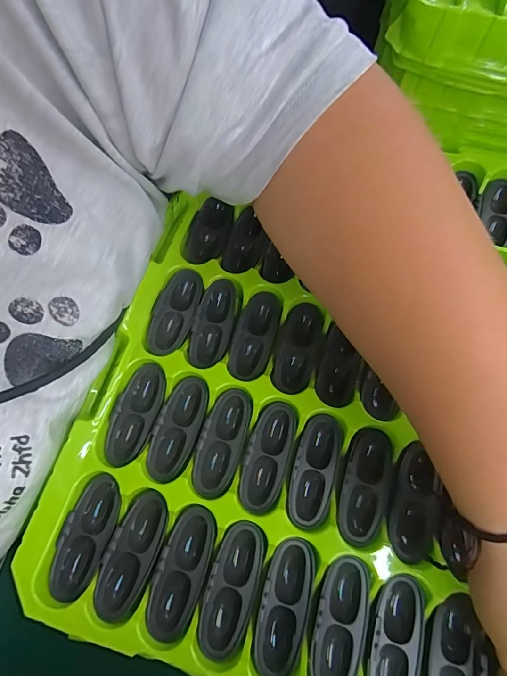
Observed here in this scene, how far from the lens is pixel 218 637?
0.673 feet

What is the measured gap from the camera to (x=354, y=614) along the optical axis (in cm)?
20.8

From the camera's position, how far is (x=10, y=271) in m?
0.174

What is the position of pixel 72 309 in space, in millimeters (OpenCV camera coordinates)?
(-100, -16, 205)

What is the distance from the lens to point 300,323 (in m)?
0.271

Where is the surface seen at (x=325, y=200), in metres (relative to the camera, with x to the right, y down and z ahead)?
(0.035, -0.067, 0.181)

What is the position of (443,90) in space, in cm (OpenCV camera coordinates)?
(14.3, -18.7, 28.0)

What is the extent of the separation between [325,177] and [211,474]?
0.184 meters

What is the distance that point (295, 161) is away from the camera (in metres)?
0.181

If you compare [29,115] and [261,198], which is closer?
[29,115]

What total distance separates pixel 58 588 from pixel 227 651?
10.1 centimetres

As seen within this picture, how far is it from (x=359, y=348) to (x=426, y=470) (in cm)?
10.0

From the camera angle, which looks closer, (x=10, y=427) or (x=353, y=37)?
(x=353, y=37)

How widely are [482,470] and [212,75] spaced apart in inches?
7.62

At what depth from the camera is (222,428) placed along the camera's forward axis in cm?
24.8

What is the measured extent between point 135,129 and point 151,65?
0.027m

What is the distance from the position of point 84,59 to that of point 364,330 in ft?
0.554

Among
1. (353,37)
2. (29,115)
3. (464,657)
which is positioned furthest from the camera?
(464,657)

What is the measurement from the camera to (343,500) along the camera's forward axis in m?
0.227

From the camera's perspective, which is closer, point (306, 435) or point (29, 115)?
point (29, 115)

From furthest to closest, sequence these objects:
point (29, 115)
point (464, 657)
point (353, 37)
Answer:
point (464, 657) > point (353, 37) > point (29, 115)

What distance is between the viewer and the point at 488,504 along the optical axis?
0.143 m

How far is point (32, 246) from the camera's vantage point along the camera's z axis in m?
0.174
